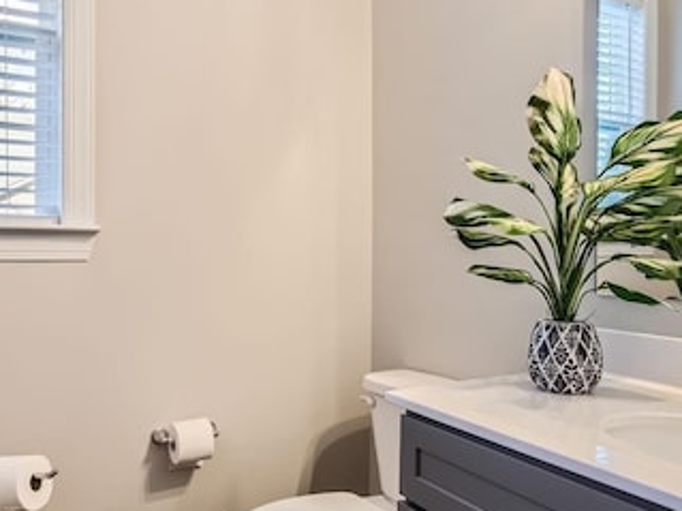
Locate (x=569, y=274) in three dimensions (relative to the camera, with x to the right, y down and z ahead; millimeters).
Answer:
(477, 42, 1313)

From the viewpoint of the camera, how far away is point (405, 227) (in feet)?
6.70

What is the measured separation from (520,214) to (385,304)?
647 mm

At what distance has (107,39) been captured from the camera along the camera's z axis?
1.67 m

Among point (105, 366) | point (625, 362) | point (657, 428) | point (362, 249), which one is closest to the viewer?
point (657, 428)

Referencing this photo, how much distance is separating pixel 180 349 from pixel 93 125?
2.34ft

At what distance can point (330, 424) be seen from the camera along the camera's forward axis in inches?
83.5

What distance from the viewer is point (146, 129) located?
1.73 m

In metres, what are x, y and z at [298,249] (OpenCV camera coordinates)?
(-0.16, -0.02, 2.04)

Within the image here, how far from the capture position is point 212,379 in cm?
186

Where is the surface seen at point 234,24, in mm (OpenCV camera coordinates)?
(-350, -737, 1890)

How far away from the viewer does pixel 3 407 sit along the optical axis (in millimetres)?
1525

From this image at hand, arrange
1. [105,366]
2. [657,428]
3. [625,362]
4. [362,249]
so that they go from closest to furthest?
1. [657,428]
2. [625,362]
3. [105,366]
4. [362,249]

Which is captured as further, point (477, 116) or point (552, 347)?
point (477, 116)

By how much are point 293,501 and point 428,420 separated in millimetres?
741

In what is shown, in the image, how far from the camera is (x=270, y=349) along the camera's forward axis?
78.1 inches

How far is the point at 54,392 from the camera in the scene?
5.25ft

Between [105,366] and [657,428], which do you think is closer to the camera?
[657,428]

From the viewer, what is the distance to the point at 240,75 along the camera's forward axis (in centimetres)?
190

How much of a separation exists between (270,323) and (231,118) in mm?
684

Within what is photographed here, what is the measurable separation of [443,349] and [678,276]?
850 millimetres

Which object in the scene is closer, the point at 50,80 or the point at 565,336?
the point at 565,336

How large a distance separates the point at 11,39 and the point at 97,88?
26cm
